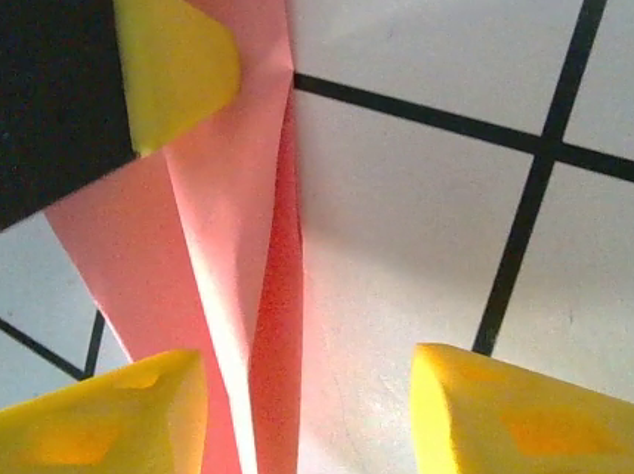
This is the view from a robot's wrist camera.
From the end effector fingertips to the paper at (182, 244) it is 69 mm.
